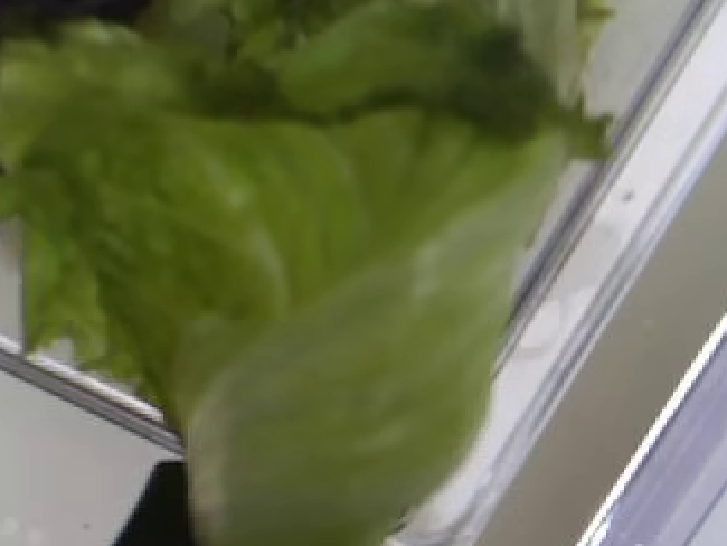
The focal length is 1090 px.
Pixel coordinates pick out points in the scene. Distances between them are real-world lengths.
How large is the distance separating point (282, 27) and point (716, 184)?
0.292 feet

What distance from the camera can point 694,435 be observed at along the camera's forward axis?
236mm

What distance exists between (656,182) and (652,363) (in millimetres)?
35

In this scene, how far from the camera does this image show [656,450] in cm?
23.7

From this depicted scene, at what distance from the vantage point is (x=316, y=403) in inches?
3.63

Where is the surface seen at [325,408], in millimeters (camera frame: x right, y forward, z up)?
(-3, 92, -11)

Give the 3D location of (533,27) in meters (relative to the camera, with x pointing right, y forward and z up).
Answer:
(0.028, 0.187, 0.041)

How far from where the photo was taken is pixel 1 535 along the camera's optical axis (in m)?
0.24

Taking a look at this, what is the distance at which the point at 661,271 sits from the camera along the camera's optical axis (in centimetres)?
22.2

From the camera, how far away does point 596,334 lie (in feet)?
0.75

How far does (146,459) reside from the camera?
9.17 inches

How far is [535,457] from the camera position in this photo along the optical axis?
0.23 meters

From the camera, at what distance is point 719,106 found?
0.22m

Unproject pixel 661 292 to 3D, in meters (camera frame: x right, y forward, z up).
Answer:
(0.057, 0.220, -0.004)
